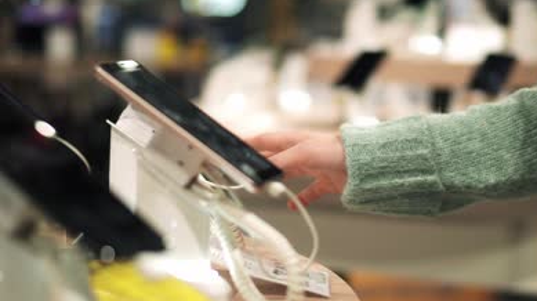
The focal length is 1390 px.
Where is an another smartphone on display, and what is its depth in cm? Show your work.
Pixel: (188, 122)
Edges: (100, 64), (271, 180)
Size in the image = √((271 - 100)² + (180 - 64)²) = 207 px
Physical size ≈ 14.0 cm
Depth = focal length · physical size / size in the image = 1390 · 14.0 / 207 = 94.0 cm
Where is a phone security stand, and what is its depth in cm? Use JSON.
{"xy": [164, 196], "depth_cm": 101.0}
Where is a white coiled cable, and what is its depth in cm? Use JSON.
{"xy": [239, 267], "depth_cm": 99.6}
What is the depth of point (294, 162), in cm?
106.5
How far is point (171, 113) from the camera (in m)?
0.943
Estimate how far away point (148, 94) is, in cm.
95.4
